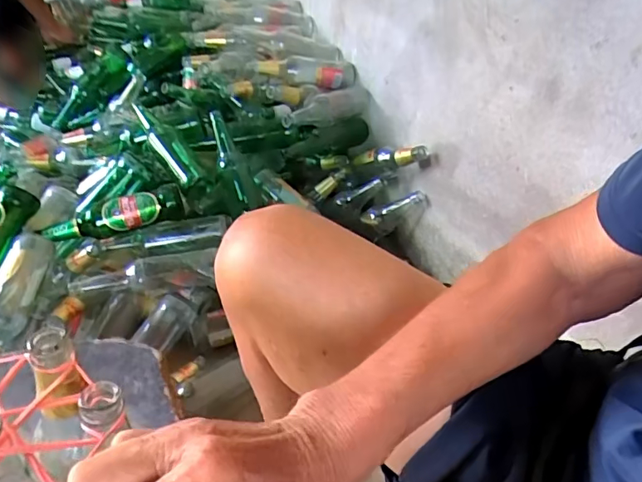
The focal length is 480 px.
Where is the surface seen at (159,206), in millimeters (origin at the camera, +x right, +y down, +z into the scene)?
(-306, -66, 922)

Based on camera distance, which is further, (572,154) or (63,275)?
(63,275)

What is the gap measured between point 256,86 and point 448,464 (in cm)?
92.4

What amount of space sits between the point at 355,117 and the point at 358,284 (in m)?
0.774

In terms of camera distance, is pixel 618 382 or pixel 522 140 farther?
pixel 522 140

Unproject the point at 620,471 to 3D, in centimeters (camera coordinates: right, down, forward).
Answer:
(19.0, 14.6, 30.5)

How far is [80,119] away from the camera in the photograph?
1.327 meters

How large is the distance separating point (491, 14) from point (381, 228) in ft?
1.595

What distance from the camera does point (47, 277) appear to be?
0.930m

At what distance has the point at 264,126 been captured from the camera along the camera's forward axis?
1.113m

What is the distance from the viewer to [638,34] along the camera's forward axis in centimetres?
56.0

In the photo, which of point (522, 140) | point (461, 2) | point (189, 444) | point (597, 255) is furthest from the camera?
point (461, 2)

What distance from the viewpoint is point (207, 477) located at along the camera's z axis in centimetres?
22.5

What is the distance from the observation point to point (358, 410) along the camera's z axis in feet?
0.976

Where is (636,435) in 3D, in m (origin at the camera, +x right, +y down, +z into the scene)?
(0.208, 0.128, 0.317)

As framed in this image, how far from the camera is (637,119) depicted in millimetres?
580

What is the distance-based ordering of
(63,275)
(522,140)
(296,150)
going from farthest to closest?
(296,150), (63,275), (522,140)

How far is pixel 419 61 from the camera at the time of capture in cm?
91.5

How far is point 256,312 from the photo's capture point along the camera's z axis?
420 millimetres

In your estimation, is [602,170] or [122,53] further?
[122,53]

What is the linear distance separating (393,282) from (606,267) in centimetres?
15.9

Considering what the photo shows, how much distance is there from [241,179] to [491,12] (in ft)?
1.842

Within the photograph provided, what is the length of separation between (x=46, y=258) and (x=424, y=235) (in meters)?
0.751
